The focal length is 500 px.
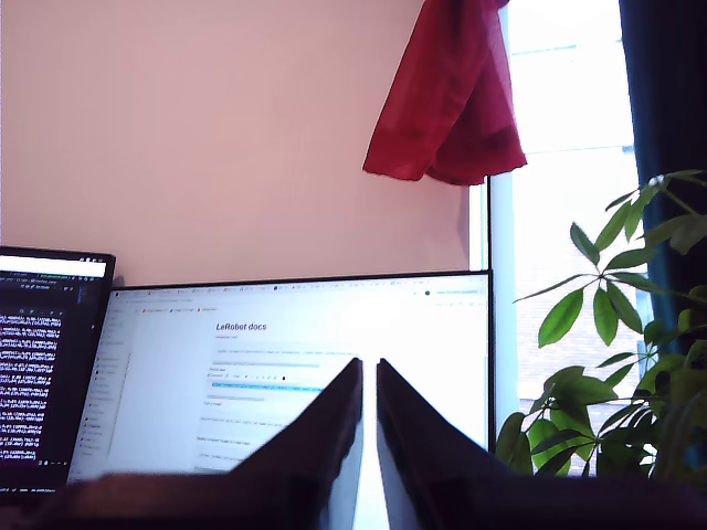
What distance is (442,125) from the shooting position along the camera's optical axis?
55.8 cm

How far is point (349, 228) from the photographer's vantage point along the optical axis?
28.28 inches

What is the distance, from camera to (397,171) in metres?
0.550

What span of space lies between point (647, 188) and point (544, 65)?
276mm

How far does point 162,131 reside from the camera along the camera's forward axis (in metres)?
0.850

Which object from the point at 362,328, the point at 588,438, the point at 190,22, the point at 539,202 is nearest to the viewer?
the point at 588,438

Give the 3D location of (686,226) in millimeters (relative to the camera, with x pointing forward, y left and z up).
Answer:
(386, -250, 29)

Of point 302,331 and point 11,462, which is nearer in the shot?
point 302,331

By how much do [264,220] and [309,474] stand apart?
0.706m

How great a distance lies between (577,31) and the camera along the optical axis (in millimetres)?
679

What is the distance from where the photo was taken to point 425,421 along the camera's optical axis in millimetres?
95

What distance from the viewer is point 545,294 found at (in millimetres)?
609

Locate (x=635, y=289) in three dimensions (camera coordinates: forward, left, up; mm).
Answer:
(553, -301, -27)

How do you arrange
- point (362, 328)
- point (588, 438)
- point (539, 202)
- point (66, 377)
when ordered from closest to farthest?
1. point (588, 438)
2. point (362, 328)
3. point (539, 202)
4. point (66, 377)

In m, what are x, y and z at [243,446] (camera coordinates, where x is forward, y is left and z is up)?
(0.559, 0.129, -0.202)

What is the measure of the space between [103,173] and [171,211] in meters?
0.159

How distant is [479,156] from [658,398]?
32.5 cm

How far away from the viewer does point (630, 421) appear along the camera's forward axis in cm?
49.2

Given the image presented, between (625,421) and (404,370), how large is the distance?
8.63 inches

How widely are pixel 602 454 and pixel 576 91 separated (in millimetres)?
452

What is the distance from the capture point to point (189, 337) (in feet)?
2.102

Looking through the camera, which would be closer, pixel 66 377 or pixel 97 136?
pixel 66 377

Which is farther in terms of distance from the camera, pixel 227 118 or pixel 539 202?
pixel 227 118
